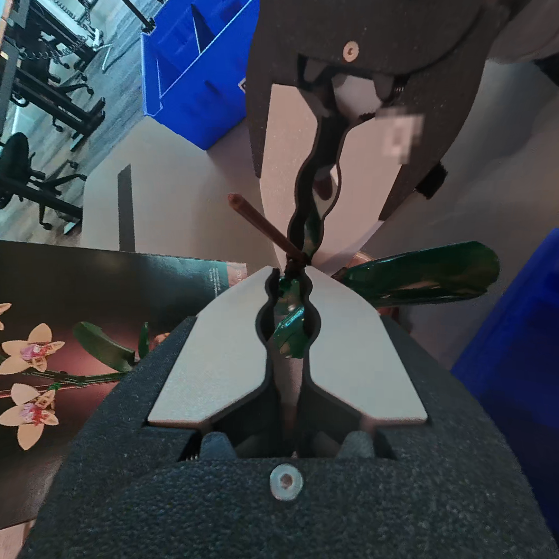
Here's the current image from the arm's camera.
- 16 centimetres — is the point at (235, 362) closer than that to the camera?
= Yes.
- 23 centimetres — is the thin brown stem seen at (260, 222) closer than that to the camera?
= Yes.
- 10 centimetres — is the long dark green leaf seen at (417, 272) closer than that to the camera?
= No.
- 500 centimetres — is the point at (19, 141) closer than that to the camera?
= Yes.
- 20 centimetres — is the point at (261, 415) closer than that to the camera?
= Yes.
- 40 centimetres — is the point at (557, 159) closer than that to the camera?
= Yes.
